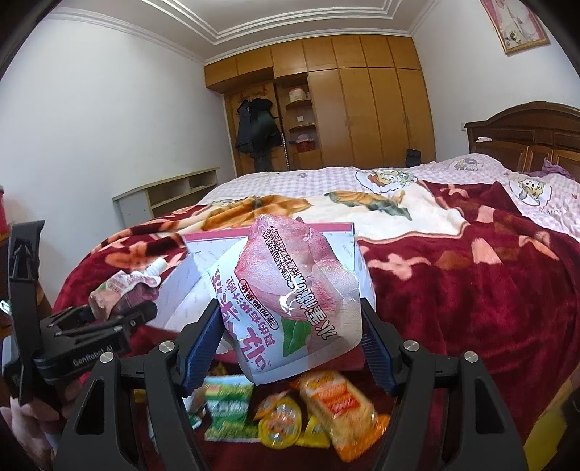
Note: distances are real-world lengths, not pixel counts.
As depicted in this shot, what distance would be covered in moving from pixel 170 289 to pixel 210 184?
2048 millimetres

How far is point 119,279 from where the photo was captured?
177 millimetres

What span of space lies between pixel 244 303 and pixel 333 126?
295.9cm

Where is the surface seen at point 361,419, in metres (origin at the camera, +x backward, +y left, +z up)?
(-0.123, -0.053, -0.132)

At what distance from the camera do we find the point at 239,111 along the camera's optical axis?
303.4cm

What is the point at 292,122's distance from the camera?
3.059 meters

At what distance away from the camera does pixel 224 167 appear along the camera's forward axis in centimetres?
317.9

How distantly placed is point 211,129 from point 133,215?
2.011 meters

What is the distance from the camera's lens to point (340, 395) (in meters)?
0.150

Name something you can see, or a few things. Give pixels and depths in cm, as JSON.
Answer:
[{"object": "green packet", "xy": [228, 409], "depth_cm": 15.5}, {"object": "orange cracker pack", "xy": [337, 409], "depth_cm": 13.5}, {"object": "round yellow-lidded cup", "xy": [281, 422], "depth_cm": 14.5}]

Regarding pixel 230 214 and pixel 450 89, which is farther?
pixel 450 89

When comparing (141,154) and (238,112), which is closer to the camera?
(141,154)

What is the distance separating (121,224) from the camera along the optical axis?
1.389 m

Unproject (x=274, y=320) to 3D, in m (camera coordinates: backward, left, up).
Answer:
(-0.088, 0.006, -0.031)

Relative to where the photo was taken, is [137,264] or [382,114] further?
[382,114]

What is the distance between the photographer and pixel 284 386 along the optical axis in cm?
18.9

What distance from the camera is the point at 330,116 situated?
2.515 m

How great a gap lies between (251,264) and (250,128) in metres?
3.431
